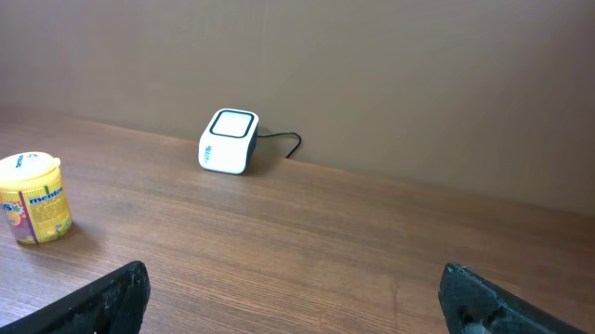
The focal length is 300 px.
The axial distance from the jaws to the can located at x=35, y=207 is 201mm.
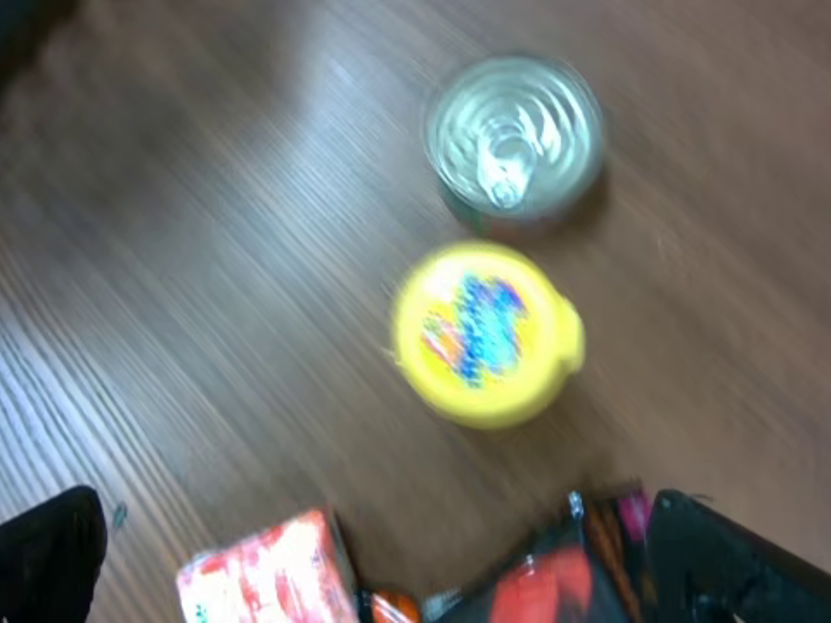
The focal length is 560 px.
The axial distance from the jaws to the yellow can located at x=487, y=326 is 83mm.
